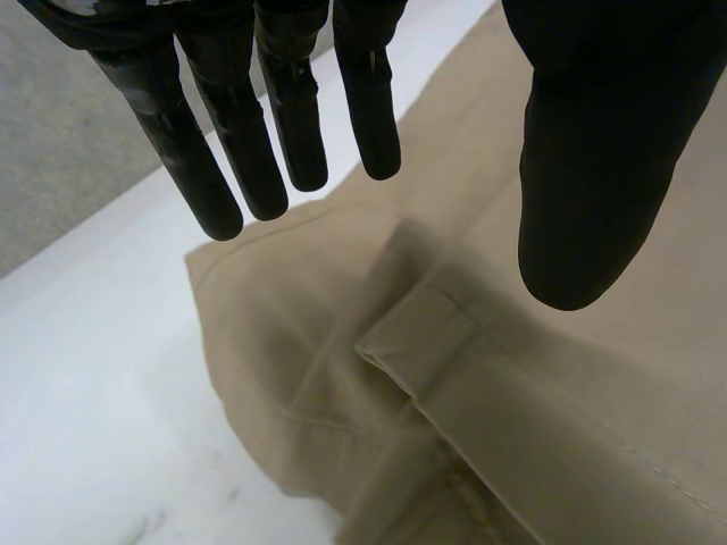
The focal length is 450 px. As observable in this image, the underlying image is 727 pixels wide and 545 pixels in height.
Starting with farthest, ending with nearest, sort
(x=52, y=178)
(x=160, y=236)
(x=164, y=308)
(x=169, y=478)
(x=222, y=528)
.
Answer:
(x=52, y=178) → (x=160, y=236) → (x=164, y=308) → (x=169, y=478) → (x=222, y=528)

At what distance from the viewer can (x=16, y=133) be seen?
0.571 metres

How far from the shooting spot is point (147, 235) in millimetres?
485

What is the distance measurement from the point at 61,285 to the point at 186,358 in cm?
30.1

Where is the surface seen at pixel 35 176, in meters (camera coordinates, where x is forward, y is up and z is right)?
(0.597, 0.135, -0.445)

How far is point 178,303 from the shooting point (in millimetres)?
343

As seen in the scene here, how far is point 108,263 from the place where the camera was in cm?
47.4

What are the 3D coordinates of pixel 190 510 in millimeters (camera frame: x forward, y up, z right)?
(201, -107, -79)

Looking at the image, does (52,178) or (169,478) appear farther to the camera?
(52,178)

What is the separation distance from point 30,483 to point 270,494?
0.179m

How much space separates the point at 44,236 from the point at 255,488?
2.005 ft

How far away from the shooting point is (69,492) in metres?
0.243

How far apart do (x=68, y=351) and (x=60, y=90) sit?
0.401m

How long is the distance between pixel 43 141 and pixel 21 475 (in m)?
0.488

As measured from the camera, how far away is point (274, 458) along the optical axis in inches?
7.95

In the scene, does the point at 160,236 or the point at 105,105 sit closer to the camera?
the point at 160,236

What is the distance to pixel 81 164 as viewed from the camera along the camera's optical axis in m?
0.620

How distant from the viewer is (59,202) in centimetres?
62.3

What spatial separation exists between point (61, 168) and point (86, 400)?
0.448 m

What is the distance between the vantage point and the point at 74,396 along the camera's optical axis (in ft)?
1.029

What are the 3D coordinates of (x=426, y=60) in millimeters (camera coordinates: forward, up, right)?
(517, 251, 72)

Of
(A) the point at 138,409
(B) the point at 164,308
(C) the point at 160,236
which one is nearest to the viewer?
(A) the point at 138,409

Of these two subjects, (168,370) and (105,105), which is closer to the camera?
(168,370)
